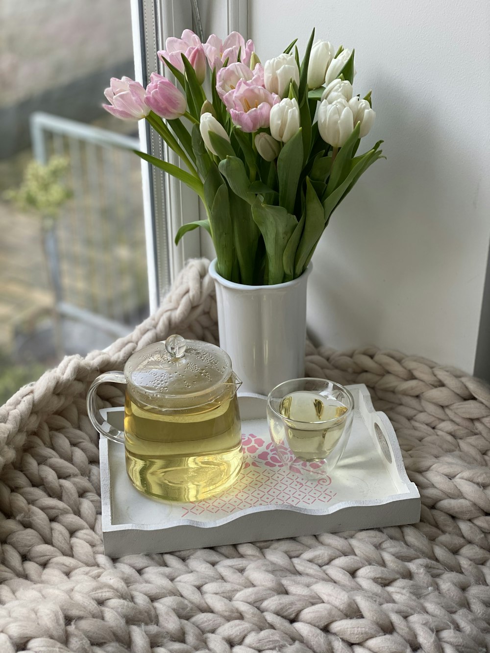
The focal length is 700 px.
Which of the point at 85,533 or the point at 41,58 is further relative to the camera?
the point at 41,58

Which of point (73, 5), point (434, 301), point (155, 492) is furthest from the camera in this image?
point (73, 5)

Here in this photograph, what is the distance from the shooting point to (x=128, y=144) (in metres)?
1.88

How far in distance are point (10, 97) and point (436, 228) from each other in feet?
5.18

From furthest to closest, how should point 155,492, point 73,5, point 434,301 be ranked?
point 73,5 > point 434,301 > point 155,492

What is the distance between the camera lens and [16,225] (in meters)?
2.44

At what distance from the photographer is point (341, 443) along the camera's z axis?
2.33 ft

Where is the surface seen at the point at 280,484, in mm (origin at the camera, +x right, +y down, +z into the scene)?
(36, 162, 721)

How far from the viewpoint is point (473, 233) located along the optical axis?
77cm

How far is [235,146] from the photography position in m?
0.72

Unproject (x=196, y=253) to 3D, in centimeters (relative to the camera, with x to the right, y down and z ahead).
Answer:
(-7, -11, 102)

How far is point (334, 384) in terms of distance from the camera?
751mm

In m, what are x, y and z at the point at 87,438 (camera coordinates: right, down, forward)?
(-0.17, 0.12, 0.77)

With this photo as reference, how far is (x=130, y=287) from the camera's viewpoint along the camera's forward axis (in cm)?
226

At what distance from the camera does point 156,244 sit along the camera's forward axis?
0.99 meters

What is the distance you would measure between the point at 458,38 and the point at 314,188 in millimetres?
202

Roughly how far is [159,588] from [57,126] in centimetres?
183

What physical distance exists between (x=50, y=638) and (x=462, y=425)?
485mm

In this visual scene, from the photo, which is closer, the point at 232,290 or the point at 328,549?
the point at 328,549

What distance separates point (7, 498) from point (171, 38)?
19.2 inches

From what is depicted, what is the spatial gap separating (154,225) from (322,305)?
0.26 m

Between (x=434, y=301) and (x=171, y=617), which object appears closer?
(x=171, y=617)

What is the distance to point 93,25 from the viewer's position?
1.88 meters
